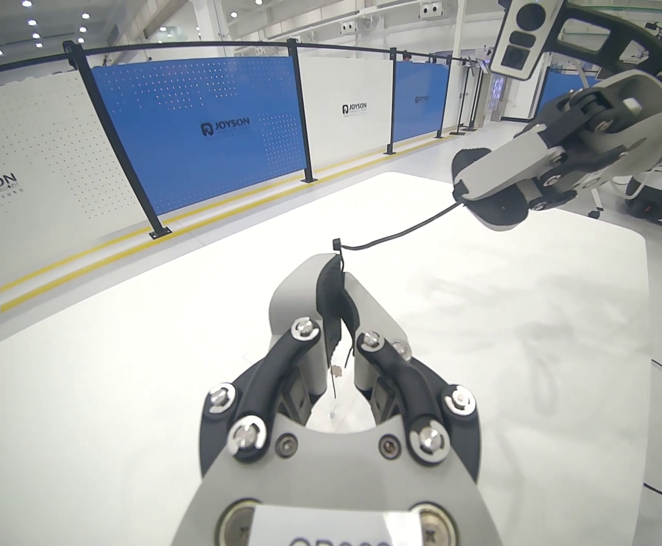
What's the depth to the point at x=301, y=246? Tell me briefly.
429 millimetres or so.
Is the point at x=260, y=300 located more distant from the camera compared to the point at x=594, y=405? True or false?
True.
how far away is the point at x=209, y=292 from the point at x=594, y=405
Tell me briefly.
Estimated: 439 millimetres.
what depth is the point at x=89, y=199 at
Tell me briefly.
1433 millimetres or so.
distance from camera to the point at x=209, y=292? Answer in a sentence.
It's 345 millimetres away.
Can you tell if the point at x=457, y=211 is more than 200 millimetres away from the camera? True or false?
True.
